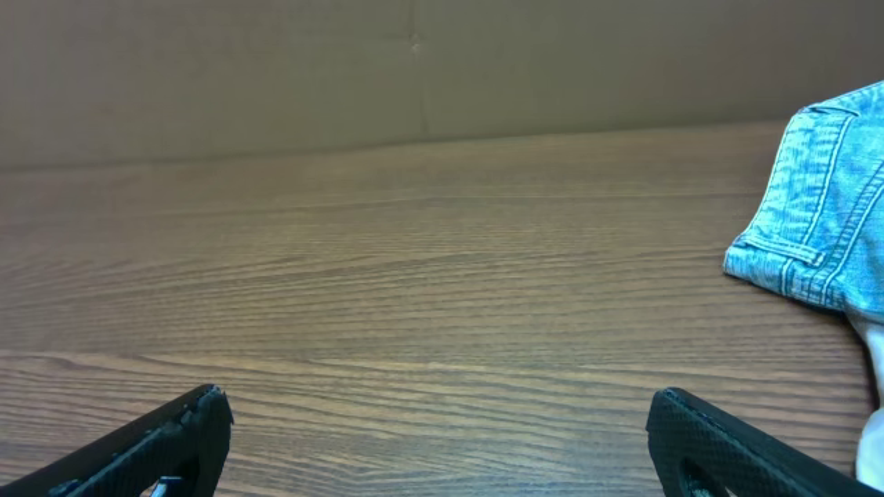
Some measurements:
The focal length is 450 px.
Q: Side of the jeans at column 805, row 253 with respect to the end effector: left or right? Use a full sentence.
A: To center on the jeans at column 805, row 253, the arm must translate right.
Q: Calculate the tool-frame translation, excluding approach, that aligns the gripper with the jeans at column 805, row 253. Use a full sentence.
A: In the tool frame, pointing the fingers straight at the jeans at column 805, row 253 calls for a shift of 23.8 cm right and 5.2 cm down.
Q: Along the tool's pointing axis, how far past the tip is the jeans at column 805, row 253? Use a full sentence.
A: Depth-wise, along the approach, the jeans at column 805, row 253 lies in front of the fingers by 19.0 cm.
